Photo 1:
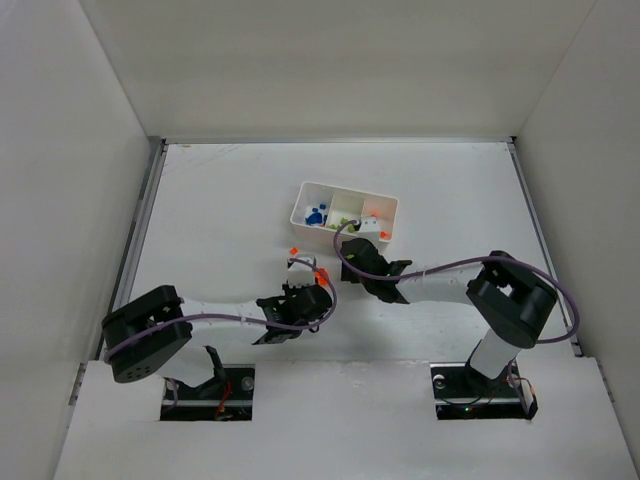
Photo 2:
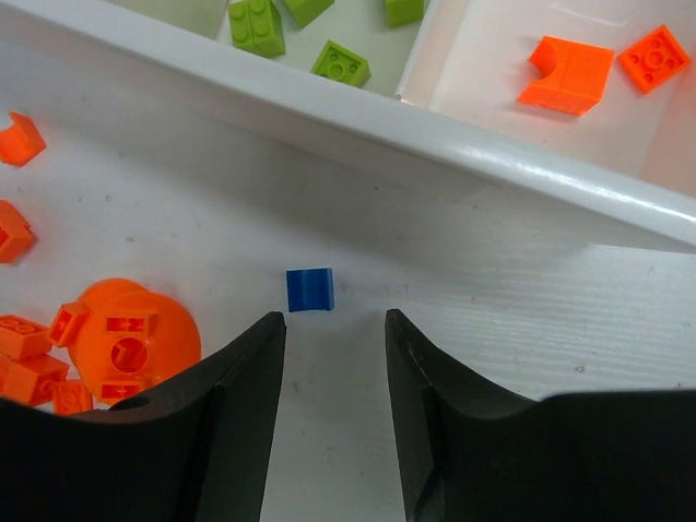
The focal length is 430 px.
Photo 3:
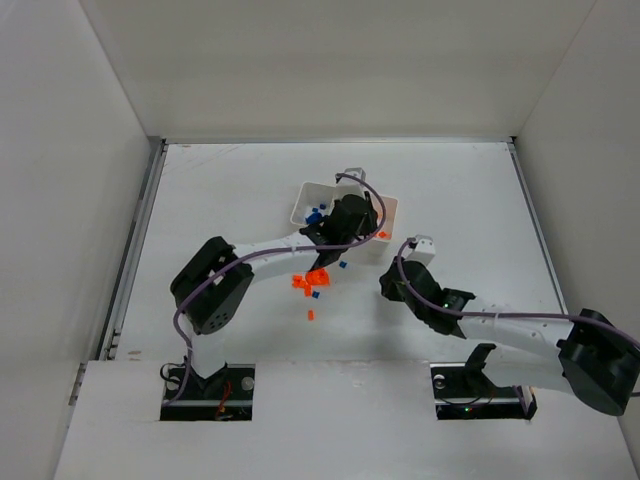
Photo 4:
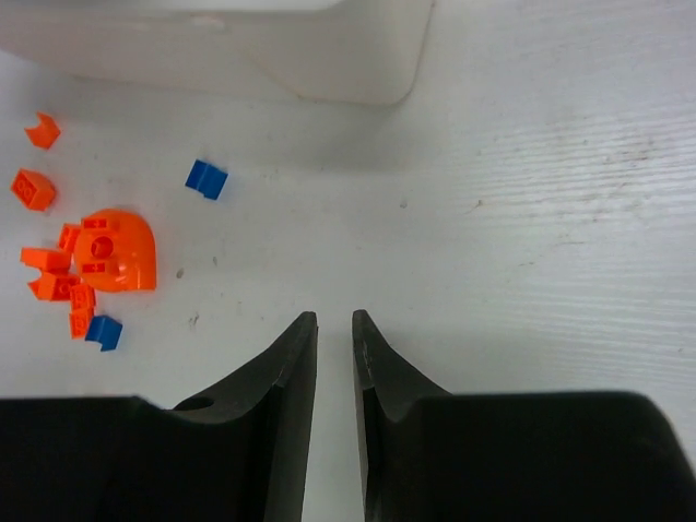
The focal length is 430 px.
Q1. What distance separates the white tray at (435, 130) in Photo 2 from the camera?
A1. 6.7 cm

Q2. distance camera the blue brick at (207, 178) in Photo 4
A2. 22.2 cm

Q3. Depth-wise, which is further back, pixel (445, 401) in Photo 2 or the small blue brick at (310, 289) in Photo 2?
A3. the small blue brick at (310, 289) in Photo 2

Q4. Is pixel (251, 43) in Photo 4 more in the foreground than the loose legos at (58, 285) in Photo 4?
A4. yes

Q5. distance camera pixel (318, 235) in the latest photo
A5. 20.8 cm

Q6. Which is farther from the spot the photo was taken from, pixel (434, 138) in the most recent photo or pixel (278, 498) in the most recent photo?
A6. pixel (434, 138) in the most recent photo

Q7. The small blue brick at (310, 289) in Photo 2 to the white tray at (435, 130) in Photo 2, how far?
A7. 10.3 cm

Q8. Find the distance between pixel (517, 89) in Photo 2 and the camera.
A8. 15.0 cm

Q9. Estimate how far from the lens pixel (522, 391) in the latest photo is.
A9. 17.4 cm

